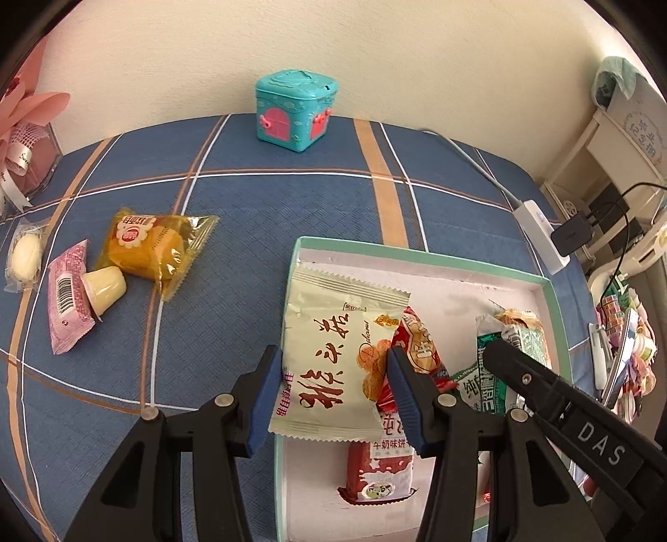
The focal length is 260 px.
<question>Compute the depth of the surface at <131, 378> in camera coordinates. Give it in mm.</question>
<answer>142 millimeters.</answer>
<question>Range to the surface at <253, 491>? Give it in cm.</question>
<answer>12.7 centimeters.</answer>
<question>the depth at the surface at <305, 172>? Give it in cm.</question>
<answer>25.6 centimeters.</answer>
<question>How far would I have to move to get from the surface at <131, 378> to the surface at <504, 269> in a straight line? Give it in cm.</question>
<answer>34.7 centimeters.</answer>
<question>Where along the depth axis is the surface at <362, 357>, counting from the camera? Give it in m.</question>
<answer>0.119 meters.</answer>
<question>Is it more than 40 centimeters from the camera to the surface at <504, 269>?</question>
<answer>Nope.</answer>
